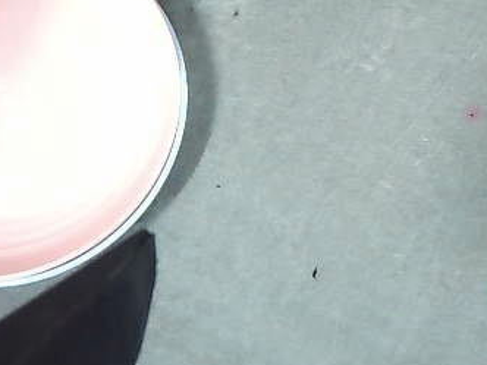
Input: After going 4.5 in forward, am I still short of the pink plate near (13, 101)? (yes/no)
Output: yes
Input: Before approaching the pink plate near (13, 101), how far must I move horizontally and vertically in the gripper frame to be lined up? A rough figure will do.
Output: It's 18 cm left and 8 cm down.
